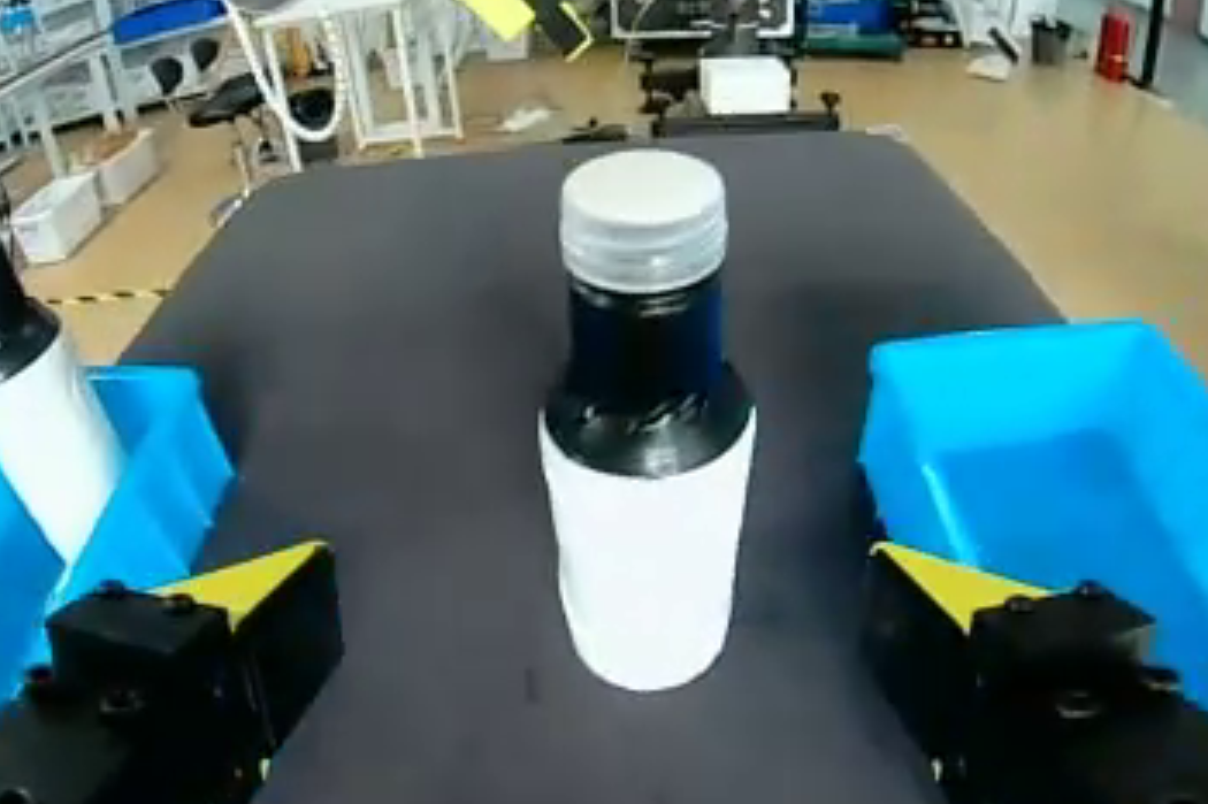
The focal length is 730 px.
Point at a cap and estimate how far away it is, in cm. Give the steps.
Pixel: (640, 212)
Edges: (560, 220), (726, 220)
Size in pixels = 726 - 560 = 166 px
Actual size ≈ 3.8 cm
Distance from the camera = focal length × actual size / size in pixels = 730 × 3.8 / 166 = 16.7 cm
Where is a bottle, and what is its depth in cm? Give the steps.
Pixel: (647, 412)
Edges: (543, 419), (754, 419)
Size in pixels = 754 - 543 = 211 px
Actual size ≈ 5.8 cm
Distance from the camera = focal length × actual size / size in pixels = 730 × 5.8 / 211 = 20.1 cm
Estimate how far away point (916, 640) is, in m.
0.085
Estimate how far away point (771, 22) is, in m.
3.540
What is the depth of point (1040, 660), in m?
0.061
